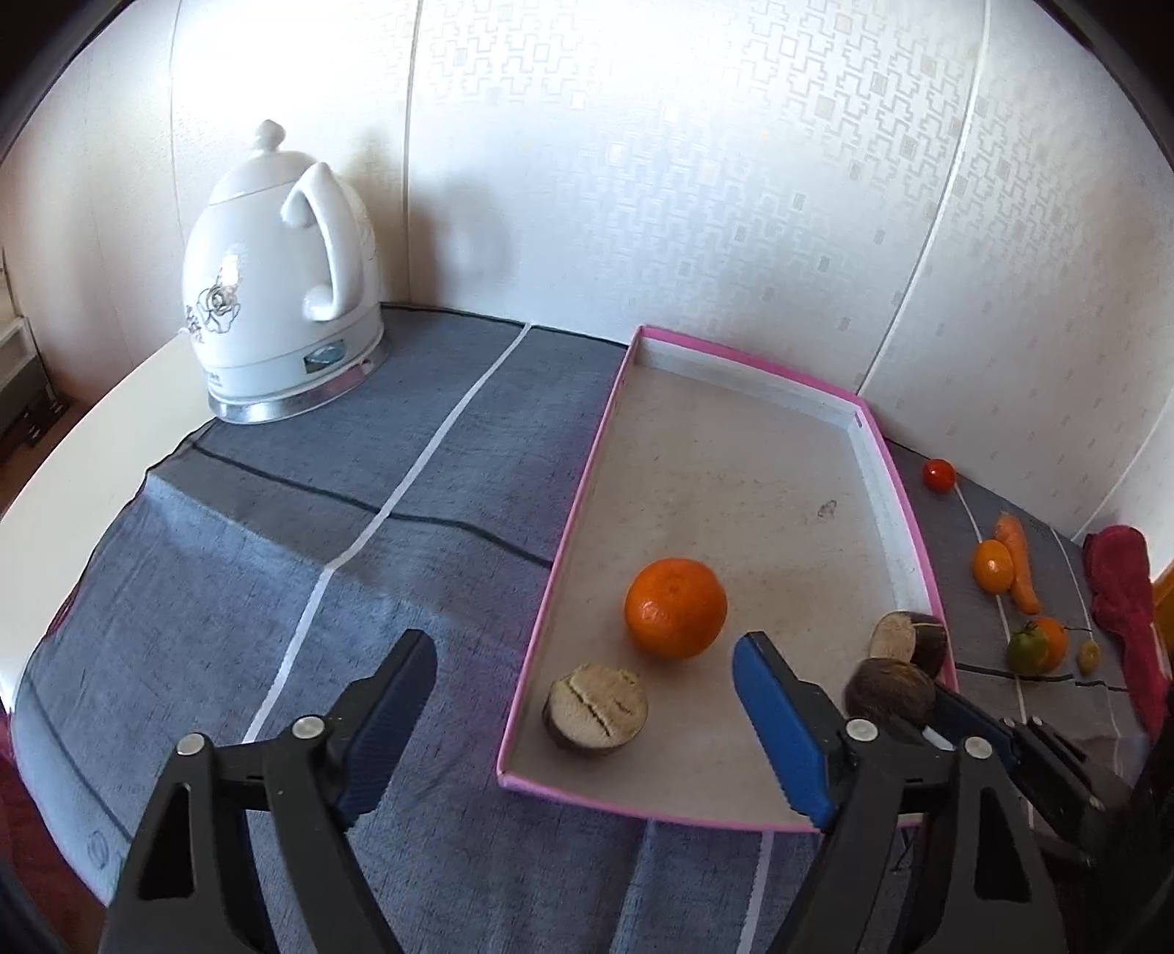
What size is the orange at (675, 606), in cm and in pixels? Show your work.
Actual size ≈ 3.8 cm
Endpoints: (656, 655), (694, 561)
Size in pixels = √((694 − 656)² + (655 − 561)²) = 101 px
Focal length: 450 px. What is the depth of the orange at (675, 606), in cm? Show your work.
Distance = focal length × actual size / size in pixels = 450 × 3.8 / 101 = 16.9 cm
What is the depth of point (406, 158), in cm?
25.2
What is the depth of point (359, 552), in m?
0.18
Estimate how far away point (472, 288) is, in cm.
33.0
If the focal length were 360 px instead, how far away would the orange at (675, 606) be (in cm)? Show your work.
Distance = focal length × actual size / size in pixels = 360 × 3.8 / 101 = 13.5 cm
